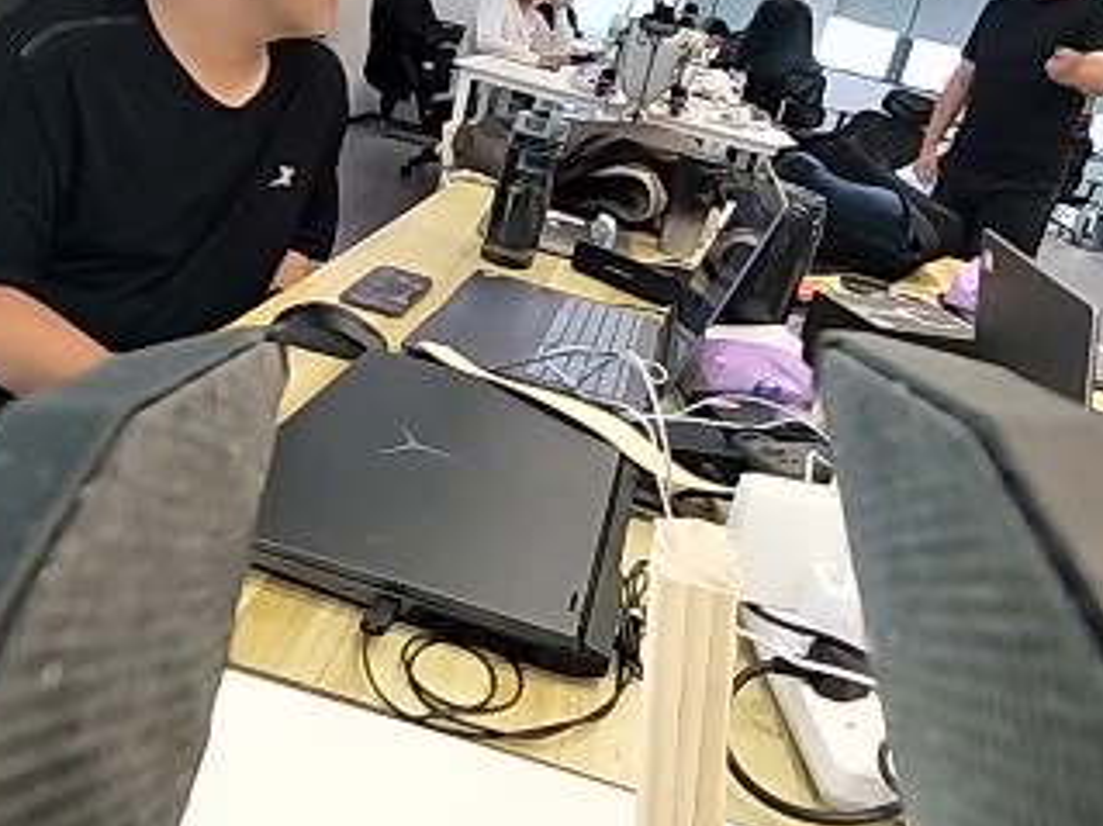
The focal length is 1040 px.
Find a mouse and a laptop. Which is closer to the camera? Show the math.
Mouse: at (319, 323), depth ≈ 97.7 cm
Laptop: at (433, 492), depth ≈ 70.2 cm
Depths: 70.2 < 97.7
Closer to the camera: laptop
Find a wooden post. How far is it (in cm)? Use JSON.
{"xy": [693, 571], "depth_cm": 23.4}
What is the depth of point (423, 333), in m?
1.054
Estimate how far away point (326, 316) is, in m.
0.991
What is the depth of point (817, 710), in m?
0.566
